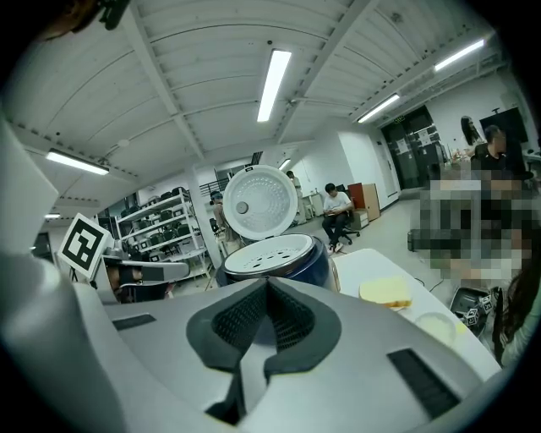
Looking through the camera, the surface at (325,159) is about 3.32m away.
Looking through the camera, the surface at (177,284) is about 2.21m away.
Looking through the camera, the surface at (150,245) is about 2.27m away.
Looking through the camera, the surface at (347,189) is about 2.96m away.
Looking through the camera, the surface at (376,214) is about 2.63m away.
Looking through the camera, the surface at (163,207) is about 2.50m away.
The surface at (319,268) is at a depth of 0.21m.
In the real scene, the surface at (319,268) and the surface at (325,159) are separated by 3.83m, point to point.
